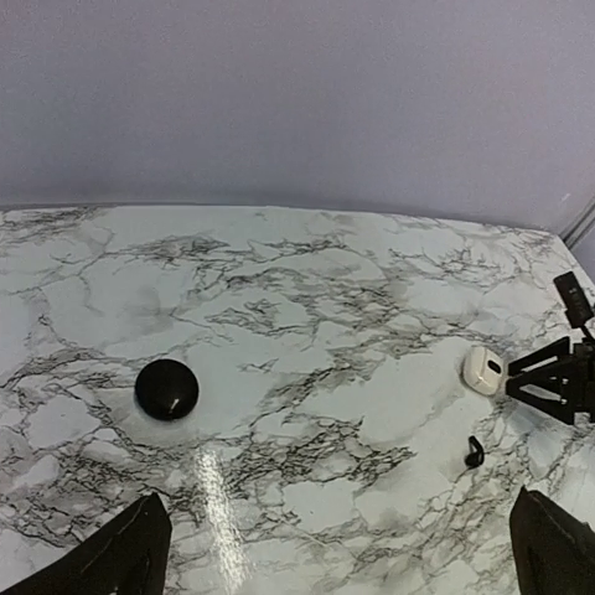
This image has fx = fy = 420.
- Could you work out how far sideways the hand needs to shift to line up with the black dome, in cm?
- To be in line with the black dome, the fingertips should slide 12.6 centimeters to the left.
